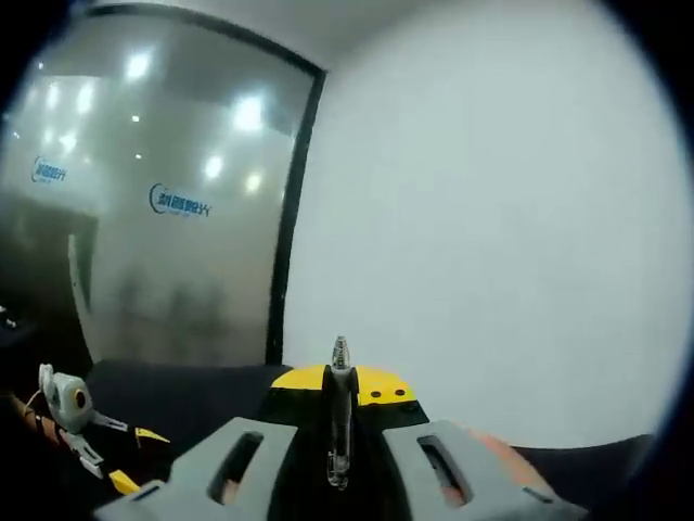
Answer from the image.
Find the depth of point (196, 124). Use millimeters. roughly 637 mm
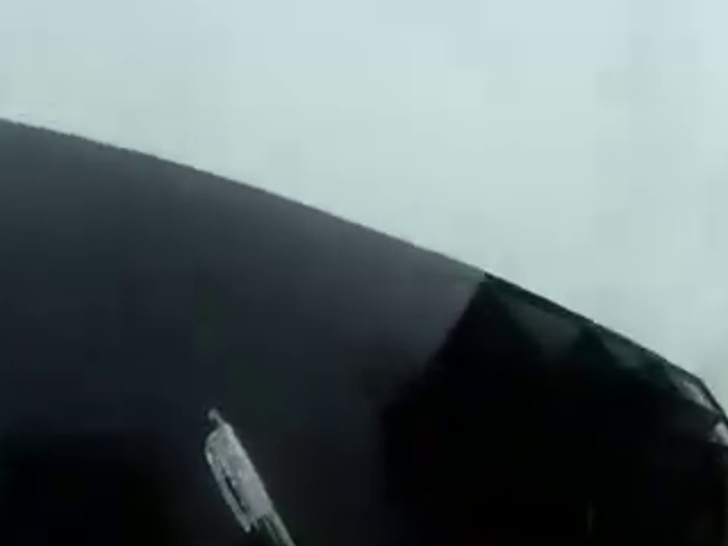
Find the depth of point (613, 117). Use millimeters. roughly 485 mm
